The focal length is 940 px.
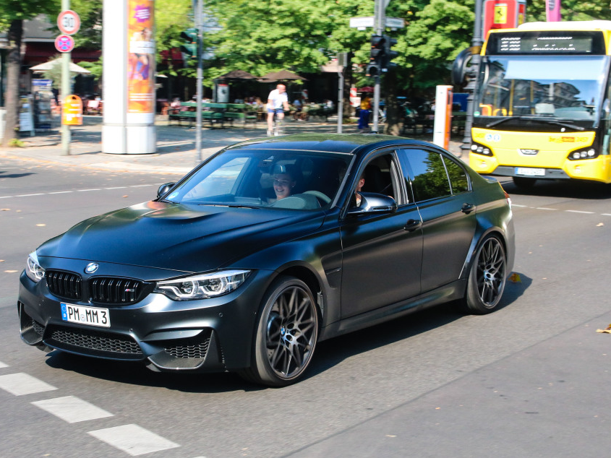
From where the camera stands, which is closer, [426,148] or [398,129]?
[426,148]

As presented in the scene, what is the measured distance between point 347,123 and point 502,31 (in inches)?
1123

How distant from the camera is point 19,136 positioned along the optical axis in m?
31.7

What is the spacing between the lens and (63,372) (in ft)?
19.6

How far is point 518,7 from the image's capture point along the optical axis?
24284 mm

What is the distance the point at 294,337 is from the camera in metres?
5.79

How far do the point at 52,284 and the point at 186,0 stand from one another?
162 ft

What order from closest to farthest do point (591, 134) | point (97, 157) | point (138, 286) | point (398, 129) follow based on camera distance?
1. point (138, 286)
2. point (591, 134)
3. point (97, 157)
4. point (398, 129)

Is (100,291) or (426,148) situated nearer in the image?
(100,291)

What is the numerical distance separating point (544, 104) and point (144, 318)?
45.4ft

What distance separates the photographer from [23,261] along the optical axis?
1005 centimetres

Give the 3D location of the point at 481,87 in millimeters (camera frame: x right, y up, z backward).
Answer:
(3420, 2758, -18439)

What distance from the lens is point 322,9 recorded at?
97.8ft

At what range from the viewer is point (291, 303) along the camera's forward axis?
226 inches

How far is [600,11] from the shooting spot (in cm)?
3663

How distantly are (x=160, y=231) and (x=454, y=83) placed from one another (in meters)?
15.2

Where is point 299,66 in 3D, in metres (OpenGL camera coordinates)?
(-0.20, 5.59, -32.39)

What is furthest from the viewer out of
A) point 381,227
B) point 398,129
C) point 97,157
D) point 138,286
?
point 398,129

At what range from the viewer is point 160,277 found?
5.29 metres

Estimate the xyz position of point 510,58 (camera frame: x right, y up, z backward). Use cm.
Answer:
(388, 324, -1807)

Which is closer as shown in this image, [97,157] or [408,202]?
[408,202]

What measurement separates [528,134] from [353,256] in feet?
40.0

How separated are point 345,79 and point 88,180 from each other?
1216 inches
